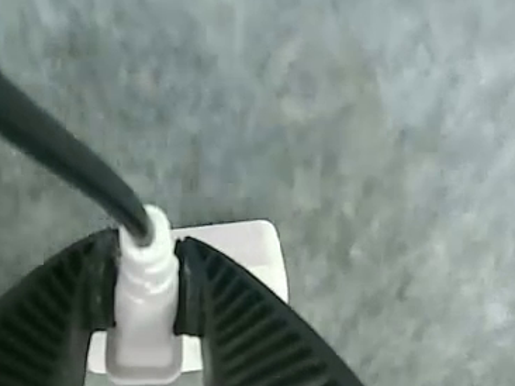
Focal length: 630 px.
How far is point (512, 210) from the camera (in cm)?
15.7
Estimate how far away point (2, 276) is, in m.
0.155
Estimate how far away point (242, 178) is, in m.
0.148
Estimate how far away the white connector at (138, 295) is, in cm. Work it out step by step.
Physical span ~ 1.2 cm
Endpoints: (116, 295), (177, 295)
Span in the image = 177 - 116 = 61 px
Depth = focal length * physical span / span in the image = 630 * 1.2 / 61 = 12.4 cm
